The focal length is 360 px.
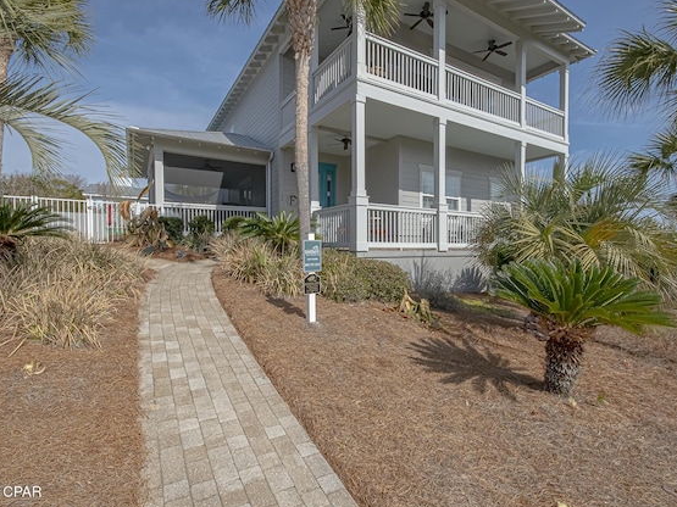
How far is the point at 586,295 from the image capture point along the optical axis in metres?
3.14

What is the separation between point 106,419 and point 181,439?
2.05 feet

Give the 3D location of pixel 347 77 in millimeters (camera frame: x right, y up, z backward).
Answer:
(210, 4180, -8488)

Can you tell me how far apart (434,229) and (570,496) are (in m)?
7.49

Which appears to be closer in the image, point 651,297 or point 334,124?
point 651,297

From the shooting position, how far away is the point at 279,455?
2.53 metres

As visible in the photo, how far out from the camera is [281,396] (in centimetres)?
333

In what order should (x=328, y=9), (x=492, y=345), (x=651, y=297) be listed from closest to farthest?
1. (x=651, y=297)
2. (x=492, y=345)
3. (x=328, y=9)

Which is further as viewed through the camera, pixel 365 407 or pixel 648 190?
pixel 648 190

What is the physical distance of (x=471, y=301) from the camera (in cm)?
808

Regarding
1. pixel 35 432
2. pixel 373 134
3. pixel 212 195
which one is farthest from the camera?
pixel 212 195

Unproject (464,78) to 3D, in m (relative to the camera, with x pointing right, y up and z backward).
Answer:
(3.54, 4.92, -10.01)

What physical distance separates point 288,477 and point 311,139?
9041 millimetres

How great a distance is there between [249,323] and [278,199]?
8.32m

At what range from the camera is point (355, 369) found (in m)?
3.79

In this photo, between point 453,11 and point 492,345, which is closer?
point 492,345

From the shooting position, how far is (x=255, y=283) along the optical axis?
7.02 meters

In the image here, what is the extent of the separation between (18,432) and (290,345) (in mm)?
2448

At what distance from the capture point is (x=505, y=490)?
2.16m

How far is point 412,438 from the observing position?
2.64m

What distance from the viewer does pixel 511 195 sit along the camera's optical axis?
6.37m

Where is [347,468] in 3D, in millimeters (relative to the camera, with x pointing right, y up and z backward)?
(58, -1420, -2341)

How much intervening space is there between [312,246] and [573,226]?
13.3ft
